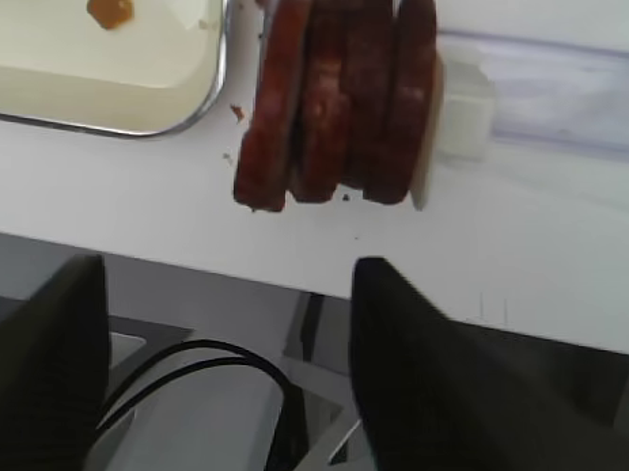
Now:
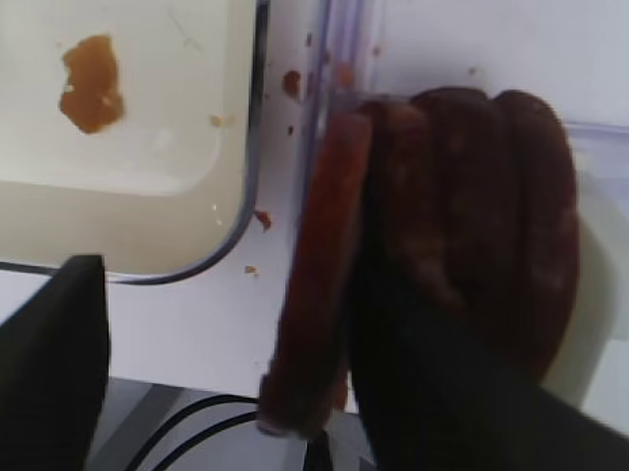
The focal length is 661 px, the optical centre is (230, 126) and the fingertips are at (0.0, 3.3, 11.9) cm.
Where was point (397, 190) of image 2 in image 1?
[314, 29]
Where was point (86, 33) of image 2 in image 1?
out of view
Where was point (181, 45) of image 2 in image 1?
out of view
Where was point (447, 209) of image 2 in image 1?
[344, 42]
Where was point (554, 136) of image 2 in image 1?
[427, 4]
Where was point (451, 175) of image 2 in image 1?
[349, 21]
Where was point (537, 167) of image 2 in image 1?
[410, 19]
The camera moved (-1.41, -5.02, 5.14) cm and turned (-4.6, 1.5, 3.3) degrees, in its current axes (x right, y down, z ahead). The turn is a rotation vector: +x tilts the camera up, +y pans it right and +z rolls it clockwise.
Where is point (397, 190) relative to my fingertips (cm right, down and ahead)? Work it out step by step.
In image 1: (314, 29)
Lens distortion: small
Without the rotation = (314, 29) rotated by (4.6, -1.5, -3.3) degrees = (290, -30)
Disparity in y = -30 - 190 = -220 px
Pixels from centre = -30 - 126 = -156 px
Depth = (focal length * move down - pixels from centre * move ahead) / disparity = (661 * (-5.02) - (-156) * 5.14) / (-220) = (-3318.22 - (-801.84)) / (-220) = -2516.38 / (-220) = 11.4 cm
Right of the camera = (x - centre x) * depth / focal length = (397 - 230) * 11.4 / 661 = 2.9 cm
Down from the camera = (y - centre y) * depth / focal length = (190 - 126) * 11.4 / 661 = 1.1 cm
From the fingertips = (right, down, depth) - fingertips = (2.9, 1.1, 11.4) - (0.0, 3.3, 11.9) = (2.9, -2.2, -0.5) cm
Would the fingertips close on that exact spot? no
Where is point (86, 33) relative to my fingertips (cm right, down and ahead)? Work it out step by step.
In image 1: out of view, so can't triangulate
Estimated depth ~ 16.2 cm
Right of the camera = (x - centre x) * depth / focal length = (86 - 230) * 16.2 / 661 = -3.5 cm
Down from the camera = (y - centre y) * depth / focal length = (33 - 126) * 16.2 / 661 = -2.3 cm
From the fingertips = (right, down, depth) - fingertips = (-3.5, -2.3, 16.2) - (0.0, 3.3, 11.9) = (-3.5, -5.6, 4.3) cm
Would the fingertips close on that exact spot? no
